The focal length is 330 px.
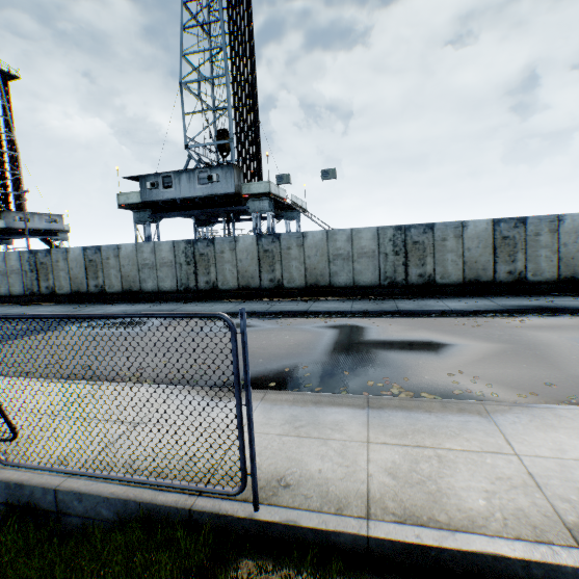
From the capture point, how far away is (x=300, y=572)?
10.5 feet

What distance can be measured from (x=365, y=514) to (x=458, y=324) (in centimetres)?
925

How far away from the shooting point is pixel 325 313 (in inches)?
548

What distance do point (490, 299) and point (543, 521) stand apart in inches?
490

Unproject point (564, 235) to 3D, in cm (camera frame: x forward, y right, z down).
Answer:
(1414, 1168, -233)

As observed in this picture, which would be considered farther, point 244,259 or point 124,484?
point 244,259

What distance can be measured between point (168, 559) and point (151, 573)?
165 millimetres

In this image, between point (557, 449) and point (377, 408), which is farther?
point (377, 408)

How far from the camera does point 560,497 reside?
145 inches

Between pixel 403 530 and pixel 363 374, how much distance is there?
4348 mm

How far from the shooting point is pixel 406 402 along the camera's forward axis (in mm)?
5887

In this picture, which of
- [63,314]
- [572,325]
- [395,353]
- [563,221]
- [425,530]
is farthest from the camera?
[563,221]

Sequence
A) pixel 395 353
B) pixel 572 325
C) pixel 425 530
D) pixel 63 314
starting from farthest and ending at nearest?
pixel 572 325
pixel 395 353
pixel 63 314
pixel 425 530

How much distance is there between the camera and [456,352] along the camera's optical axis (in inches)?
344

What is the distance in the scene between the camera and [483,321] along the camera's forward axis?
1157 centimetres

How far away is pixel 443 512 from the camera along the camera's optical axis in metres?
3.58

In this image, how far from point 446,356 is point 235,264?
38.9ft

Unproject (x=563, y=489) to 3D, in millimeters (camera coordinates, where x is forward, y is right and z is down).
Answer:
(3806, 3007, 2176)

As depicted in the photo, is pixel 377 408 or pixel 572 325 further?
pixel 572 325

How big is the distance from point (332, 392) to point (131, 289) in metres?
16.3

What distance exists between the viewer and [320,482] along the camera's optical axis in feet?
13.4

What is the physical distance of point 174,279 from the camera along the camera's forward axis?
18685mm

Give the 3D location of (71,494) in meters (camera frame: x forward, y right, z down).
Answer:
(4.20, -2.68, 2.50)
